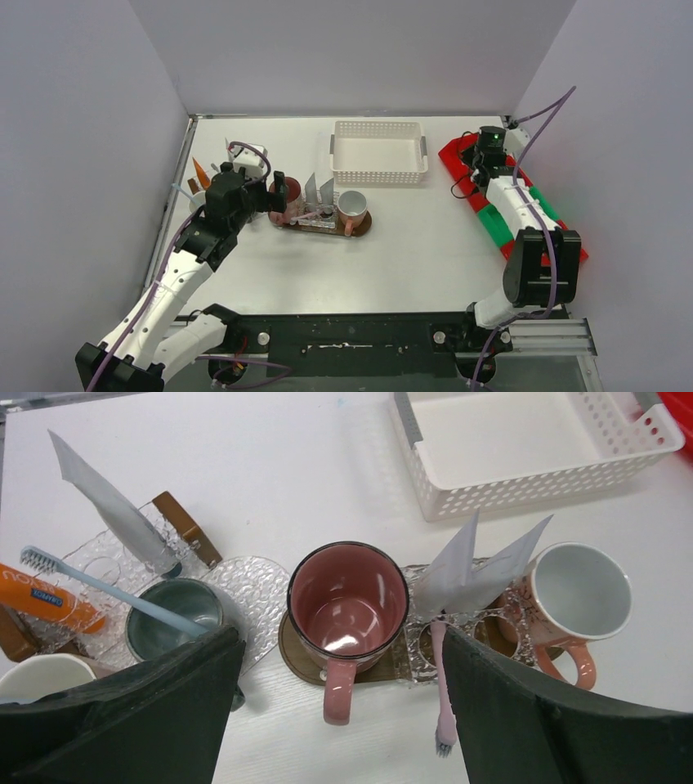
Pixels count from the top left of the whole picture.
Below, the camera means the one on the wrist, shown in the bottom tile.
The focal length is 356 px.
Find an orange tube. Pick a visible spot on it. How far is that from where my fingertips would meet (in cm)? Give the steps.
Where the fingertips would meet: at (339, 631), depth ≈ 14.9 cm
Orange tube: at (44, 602), depth ≈ 29.4 cm
Forward = object depth − fingertip depth = 29.4 − 14.9 = 14.5 cm
Right of the fingertips ≈ -25.2 cm
Down from the fingertips ≈ -0.7 cm
Distance = √(forward² + right² + down²) = √(14.5² + (-25.2)² + (-0.7)²) = 29.1 cm
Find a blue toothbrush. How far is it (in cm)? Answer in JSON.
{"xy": [97, 584], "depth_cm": 26.8}
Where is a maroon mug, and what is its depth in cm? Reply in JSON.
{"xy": [347, 596], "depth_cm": 35.8}
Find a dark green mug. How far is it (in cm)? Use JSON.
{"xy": [155, 635], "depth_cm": 30.8}
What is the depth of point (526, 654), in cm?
27.7
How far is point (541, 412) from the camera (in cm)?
50.0
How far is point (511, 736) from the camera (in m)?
0.082
